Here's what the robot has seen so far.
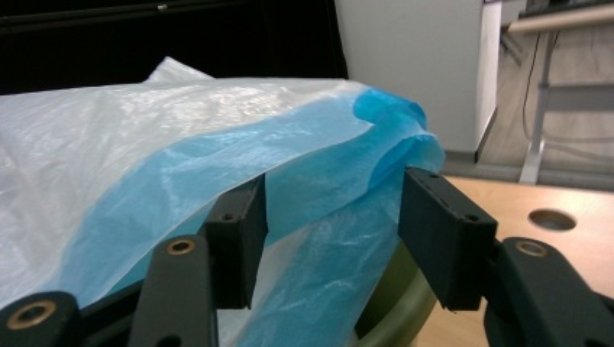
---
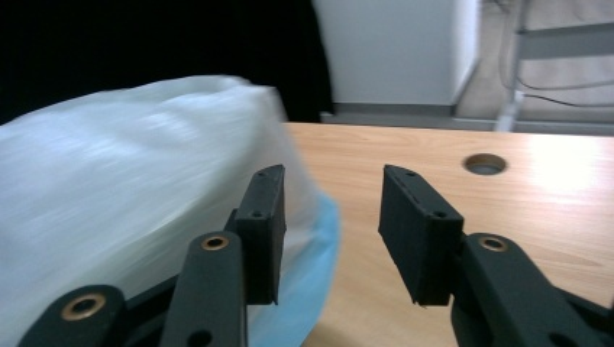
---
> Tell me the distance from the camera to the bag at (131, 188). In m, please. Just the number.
0.108
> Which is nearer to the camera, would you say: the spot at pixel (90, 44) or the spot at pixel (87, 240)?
spot at pixel (87, 240)
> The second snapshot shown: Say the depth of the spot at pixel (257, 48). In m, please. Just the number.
1.585
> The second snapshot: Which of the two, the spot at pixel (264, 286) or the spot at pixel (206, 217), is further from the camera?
spot at pixel (206, 217)
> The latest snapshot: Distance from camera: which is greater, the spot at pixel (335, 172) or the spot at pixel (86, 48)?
spot at pixel (86, 48)
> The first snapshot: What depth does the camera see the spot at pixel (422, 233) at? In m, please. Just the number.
0.089
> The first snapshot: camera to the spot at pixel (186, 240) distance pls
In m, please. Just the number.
0.069
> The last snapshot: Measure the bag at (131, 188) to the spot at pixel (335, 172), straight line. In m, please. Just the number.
0.364
